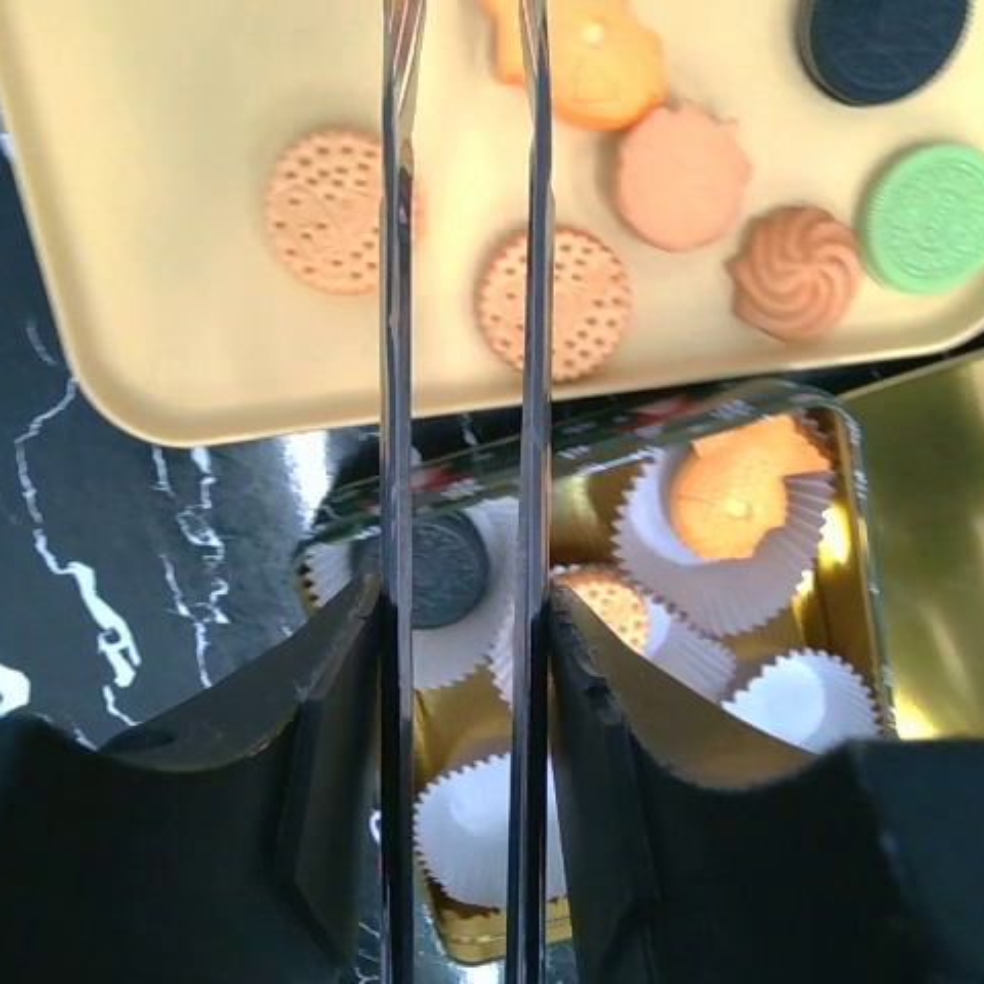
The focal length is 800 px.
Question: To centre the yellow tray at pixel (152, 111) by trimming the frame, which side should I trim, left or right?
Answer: right

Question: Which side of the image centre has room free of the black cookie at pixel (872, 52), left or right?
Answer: left

